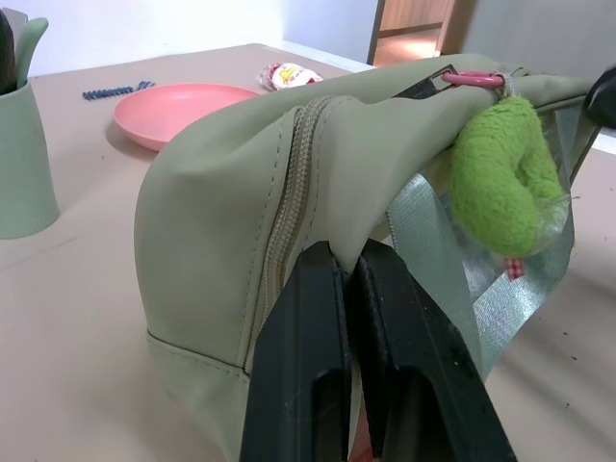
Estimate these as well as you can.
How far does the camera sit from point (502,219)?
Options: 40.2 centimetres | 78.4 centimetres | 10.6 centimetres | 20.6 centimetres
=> 10.6 centimetres
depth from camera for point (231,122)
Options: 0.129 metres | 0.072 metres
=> 0.129 metres
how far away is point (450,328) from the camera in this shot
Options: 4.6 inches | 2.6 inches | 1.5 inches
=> 2.6 inches
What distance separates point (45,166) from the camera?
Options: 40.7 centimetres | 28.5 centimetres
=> 28.5 centimetres
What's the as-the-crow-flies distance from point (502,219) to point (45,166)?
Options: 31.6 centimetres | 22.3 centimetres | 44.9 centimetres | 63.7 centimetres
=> 31.6 centimetres
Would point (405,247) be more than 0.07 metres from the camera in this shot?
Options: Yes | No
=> Yes
